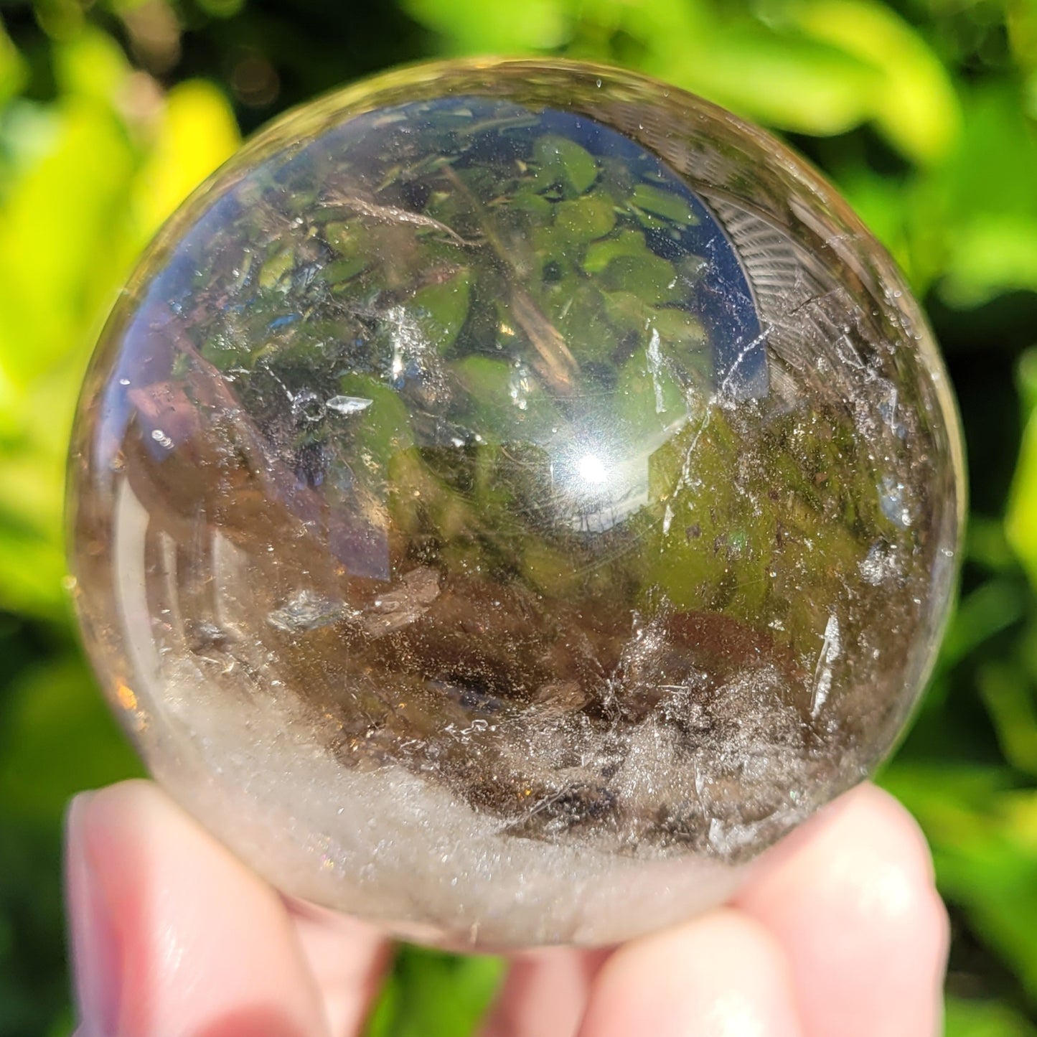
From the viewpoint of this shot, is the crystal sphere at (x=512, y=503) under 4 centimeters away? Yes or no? No
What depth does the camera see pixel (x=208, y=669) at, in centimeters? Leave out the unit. 11.2
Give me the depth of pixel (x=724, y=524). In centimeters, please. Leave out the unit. 10.6
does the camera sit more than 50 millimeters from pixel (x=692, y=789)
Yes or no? Yes
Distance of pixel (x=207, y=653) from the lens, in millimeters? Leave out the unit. 112
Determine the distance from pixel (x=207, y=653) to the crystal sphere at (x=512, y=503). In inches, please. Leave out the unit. 1.0
